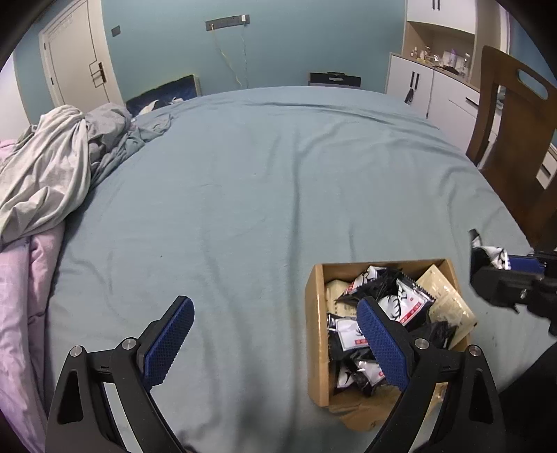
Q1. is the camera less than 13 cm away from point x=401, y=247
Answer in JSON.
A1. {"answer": false}

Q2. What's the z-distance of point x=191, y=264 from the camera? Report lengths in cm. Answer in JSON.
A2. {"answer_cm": 29}

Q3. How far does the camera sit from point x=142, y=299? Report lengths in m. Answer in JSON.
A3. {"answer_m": 0.25}

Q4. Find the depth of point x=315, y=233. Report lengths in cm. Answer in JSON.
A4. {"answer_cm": 31}

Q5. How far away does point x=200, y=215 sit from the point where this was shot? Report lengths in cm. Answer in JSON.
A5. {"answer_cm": 34}

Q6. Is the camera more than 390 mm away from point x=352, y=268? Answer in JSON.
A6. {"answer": false}

